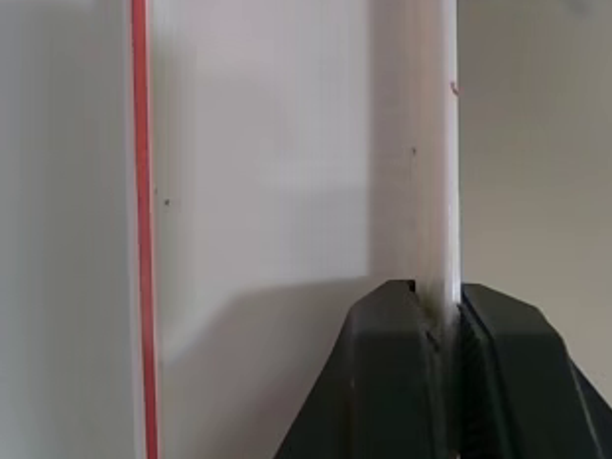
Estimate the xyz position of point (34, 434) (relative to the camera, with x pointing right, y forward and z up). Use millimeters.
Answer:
(-36, 107, -28)

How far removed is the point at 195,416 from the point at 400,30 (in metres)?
0.061

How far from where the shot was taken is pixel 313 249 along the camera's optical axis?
108 millimetres

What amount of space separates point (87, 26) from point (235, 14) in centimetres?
2.0

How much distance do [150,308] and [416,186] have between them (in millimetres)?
40

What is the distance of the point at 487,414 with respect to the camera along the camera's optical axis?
71mm

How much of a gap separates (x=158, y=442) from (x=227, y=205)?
0.033 meters

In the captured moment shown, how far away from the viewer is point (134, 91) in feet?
0.358

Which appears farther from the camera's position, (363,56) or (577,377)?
(363,56)

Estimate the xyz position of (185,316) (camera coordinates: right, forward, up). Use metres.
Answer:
(-0.016, 0.107, -0.012)

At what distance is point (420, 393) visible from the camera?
7.0cm

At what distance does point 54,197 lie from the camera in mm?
109

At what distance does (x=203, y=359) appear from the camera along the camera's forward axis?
0.106 meters

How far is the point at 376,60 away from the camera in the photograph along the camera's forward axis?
11.1cm

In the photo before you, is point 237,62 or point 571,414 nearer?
point 571,414

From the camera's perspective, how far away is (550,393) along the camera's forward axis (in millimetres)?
69

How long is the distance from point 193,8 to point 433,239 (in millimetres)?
46

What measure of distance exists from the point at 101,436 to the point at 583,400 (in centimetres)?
6.6

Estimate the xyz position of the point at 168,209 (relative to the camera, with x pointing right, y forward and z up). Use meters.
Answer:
(-0.018, 0.108, 0.003)

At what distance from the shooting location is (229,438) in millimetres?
105
